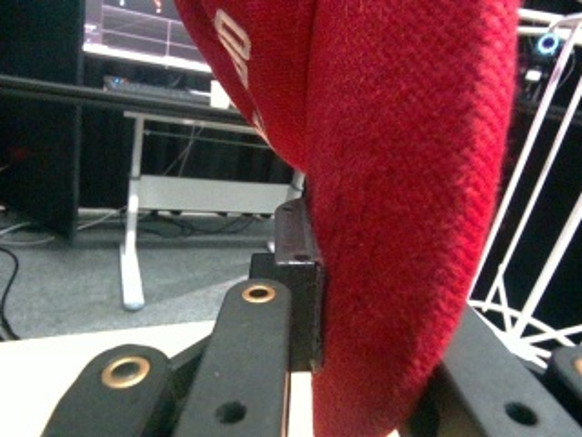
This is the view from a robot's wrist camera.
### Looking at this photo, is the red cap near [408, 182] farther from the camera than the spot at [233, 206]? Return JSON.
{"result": false}

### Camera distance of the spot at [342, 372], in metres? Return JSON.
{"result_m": 0.080}

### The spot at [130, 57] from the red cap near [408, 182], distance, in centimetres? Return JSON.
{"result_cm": 148.3}

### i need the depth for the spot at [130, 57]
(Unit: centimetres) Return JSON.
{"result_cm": 131.8}

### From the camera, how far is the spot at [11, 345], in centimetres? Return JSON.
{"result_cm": 41.5}

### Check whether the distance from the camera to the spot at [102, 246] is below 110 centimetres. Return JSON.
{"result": false}

